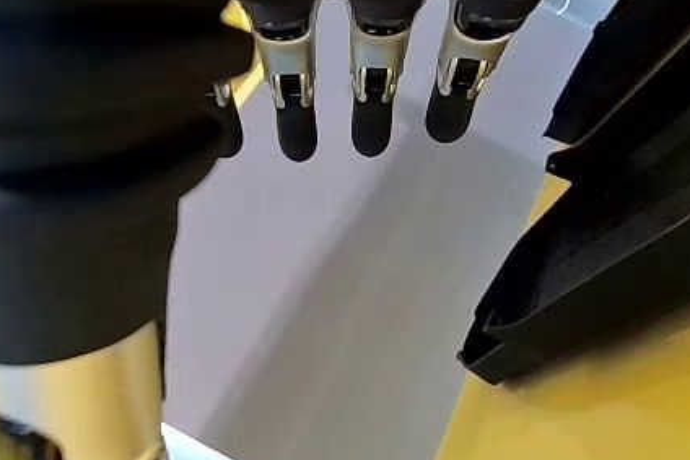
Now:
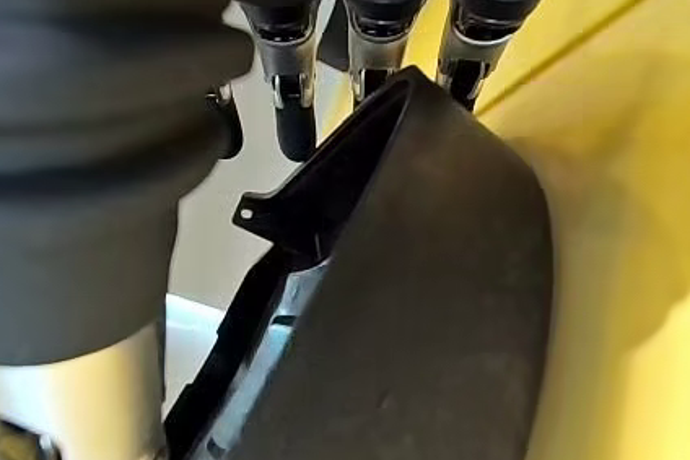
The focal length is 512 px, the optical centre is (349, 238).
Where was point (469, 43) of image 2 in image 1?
on the gripper
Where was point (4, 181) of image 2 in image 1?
on the gripper
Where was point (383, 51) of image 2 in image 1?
on the gripper
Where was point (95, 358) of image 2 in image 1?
on the gripper
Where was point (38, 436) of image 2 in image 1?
on the gripper
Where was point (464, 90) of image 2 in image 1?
on the gripper
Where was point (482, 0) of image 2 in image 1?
on the gripper
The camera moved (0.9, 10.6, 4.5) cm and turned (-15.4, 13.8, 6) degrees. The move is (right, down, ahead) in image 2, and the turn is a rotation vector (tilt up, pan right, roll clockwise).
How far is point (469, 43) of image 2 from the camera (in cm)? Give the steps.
Same point in image 1: it moves with the camera, so can't triangulate
Depth by eye ≈ 11.4 cm
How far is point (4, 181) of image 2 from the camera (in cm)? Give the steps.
Same point in image 1: it moves with the camera, so can't triangulate
Depth by eye ≈ 5.0 cm
